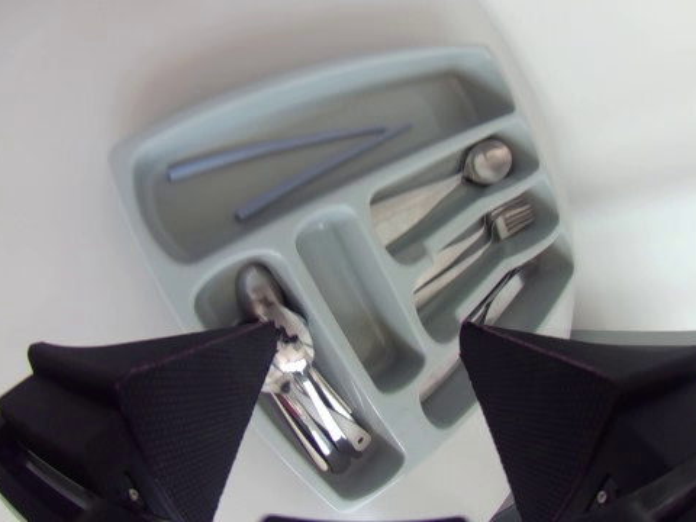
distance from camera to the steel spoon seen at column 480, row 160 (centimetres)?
29.1

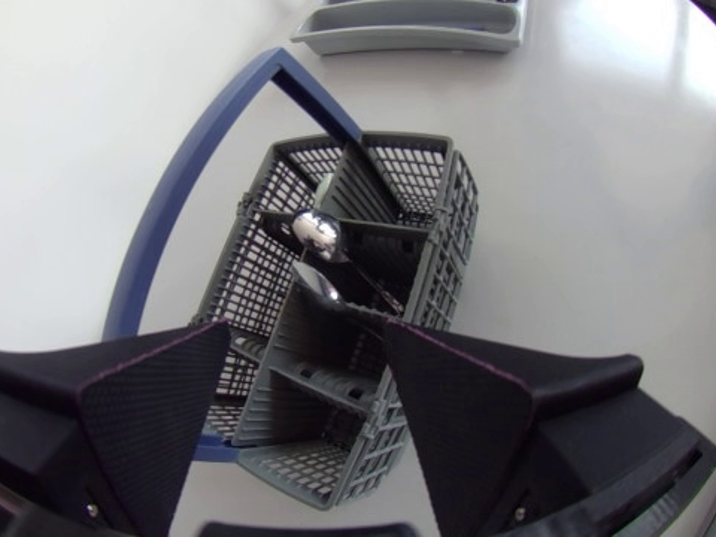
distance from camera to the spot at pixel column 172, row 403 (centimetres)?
6.1

